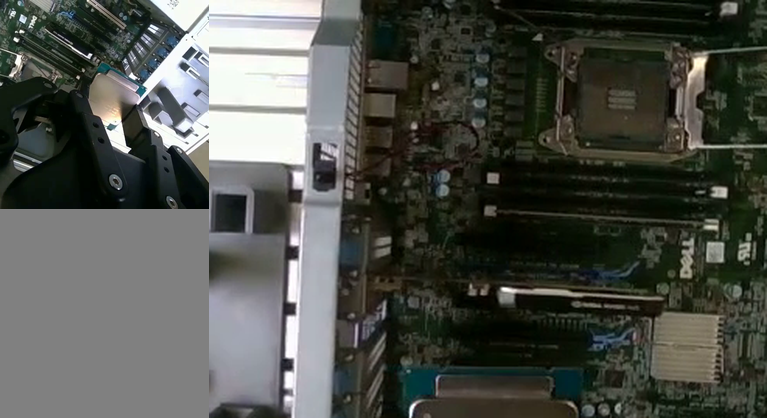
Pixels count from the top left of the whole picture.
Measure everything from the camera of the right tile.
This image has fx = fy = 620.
### For this image, determine the depth of the surface at (568, 97). A rough figure will do. Don't use digits.
Forty-one centimetres.

### Work out how far the surface at (217, 325) is from the camera's viewpoint. A rough figure will do. Don't use digits.
Forty-one centimetres.

### Using depth, how far is the surface at (217, 325) from the surface at (377, 92)? A rough figure will do. Don't use digits.
Twenty centimetres.

### I'd like the distance from the camera to the surface at (377, 92). A rough figure will do. Don't use digits.
Thirty-eight centimetres.

### Give me the range from the camera to the surface at (536, 73). A rough figure will do. Don't use digits.
Forty-one centimetres.

